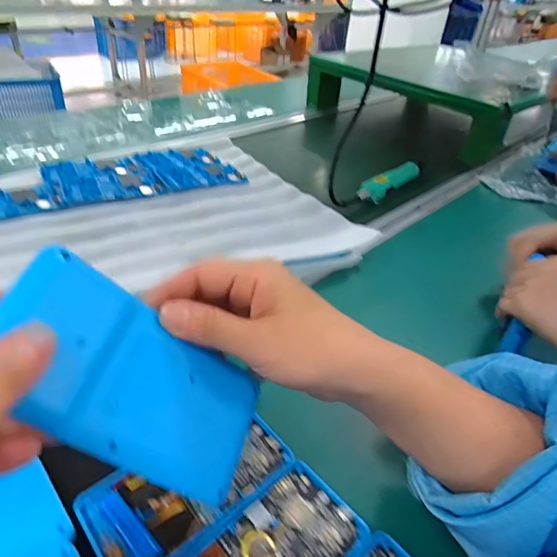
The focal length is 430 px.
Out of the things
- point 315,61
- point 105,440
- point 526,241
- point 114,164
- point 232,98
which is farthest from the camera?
point 232,98

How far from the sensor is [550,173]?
2.656 ft

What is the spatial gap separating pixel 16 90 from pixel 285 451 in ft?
8.22

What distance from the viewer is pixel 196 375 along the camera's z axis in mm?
224

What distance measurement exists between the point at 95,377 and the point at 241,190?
512 mm

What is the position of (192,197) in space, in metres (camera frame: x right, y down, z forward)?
(-0.126, -0.118, 0.632)

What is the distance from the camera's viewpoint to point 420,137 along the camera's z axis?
1514 millimetres

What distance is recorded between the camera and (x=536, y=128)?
1.09 m

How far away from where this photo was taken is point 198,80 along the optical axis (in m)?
2.63

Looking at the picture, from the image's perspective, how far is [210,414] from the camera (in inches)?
8.88

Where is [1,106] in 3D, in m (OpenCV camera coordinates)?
(-1.396, -0.867, 2.185)

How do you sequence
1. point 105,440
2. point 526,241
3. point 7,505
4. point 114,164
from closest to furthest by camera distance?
point 105,440 → point 7,505 → point 526,241 → point 114,164

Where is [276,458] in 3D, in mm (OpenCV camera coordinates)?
(-1, 135, 324)

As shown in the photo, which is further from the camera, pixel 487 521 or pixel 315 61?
pixel 315 61

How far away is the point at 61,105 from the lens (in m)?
2.32

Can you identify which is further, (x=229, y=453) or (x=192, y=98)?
(x=192, y=98)

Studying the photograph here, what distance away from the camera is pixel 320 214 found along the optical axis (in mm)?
609

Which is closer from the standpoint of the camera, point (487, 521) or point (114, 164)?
point (487, 521)

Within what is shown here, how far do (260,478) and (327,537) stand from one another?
0.06 m

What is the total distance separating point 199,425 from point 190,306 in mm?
61

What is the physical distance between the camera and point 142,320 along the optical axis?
20.9 cm

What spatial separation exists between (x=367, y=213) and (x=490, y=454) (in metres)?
0.49
